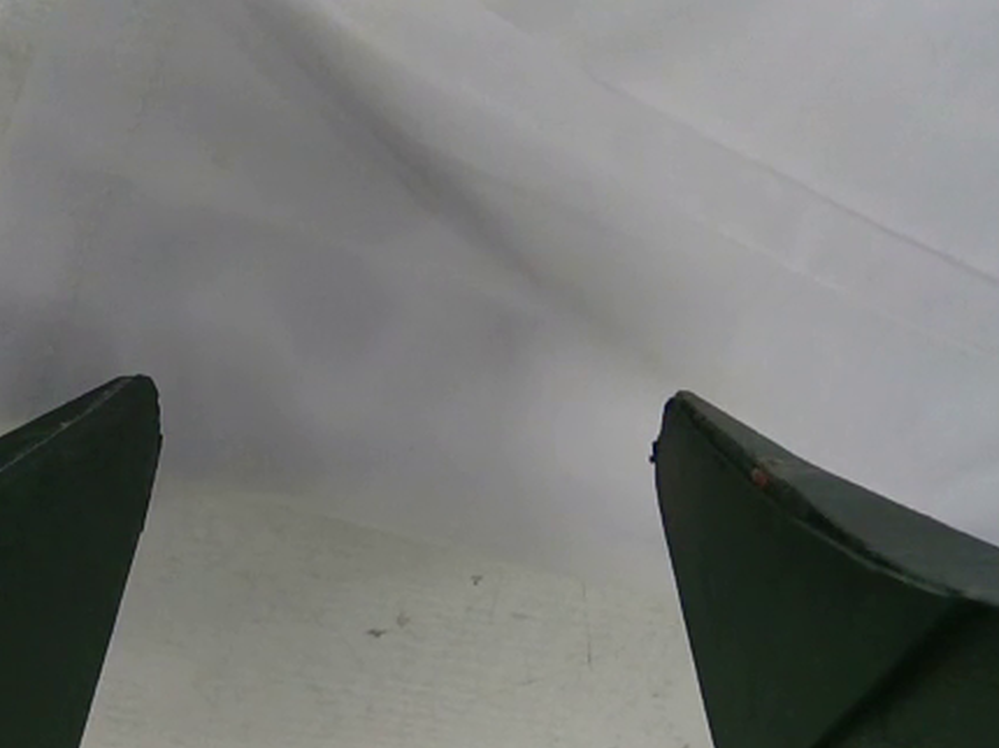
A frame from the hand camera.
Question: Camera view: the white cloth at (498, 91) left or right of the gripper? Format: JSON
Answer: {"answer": "right"}

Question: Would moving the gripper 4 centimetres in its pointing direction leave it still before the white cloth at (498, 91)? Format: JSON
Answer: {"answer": true}

